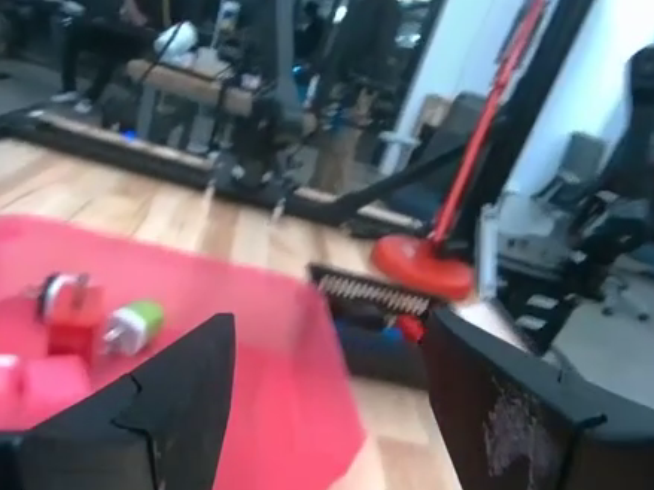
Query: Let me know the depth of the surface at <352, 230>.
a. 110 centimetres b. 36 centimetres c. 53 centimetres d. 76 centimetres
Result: d. 76 centimetres
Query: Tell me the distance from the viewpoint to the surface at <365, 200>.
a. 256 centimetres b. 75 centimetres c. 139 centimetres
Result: b. 75 centimetres
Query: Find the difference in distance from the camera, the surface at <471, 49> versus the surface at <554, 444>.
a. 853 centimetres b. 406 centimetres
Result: b. 406 centimetres
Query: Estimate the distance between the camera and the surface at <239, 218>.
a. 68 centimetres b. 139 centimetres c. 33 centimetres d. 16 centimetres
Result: a. 68 centimetres
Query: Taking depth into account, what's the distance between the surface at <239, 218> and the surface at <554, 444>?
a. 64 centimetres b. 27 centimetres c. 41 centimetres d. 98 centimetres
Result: a. 64 centimetres
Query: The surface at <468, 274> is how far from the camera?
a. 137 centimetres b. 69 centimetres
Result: b. 69 centimetres
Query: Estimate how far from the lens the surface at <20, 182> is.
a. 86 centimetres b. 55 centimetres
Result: b. 55 centimetres
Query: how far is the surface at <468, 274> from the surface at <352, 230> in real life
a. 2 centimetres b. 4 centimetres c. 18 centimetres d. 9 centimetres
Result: c. 18 centimetres
